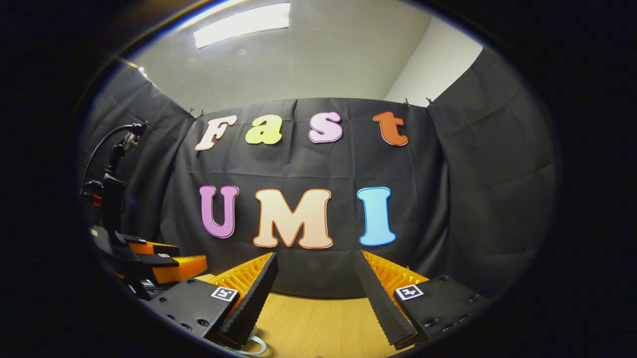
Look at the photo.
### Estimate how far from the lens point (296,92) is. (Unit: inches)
approx. 89.1in

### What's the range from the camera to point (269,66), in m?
approx. 1.615m

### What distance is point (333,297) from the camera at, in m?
approx. 0.615m

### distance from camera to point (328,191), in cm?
approx. 78.8cm

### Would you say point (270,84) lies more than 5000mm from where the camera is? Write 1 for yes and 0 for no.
0

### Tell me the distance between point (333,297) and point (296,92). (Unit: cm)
approx. 294.3cm

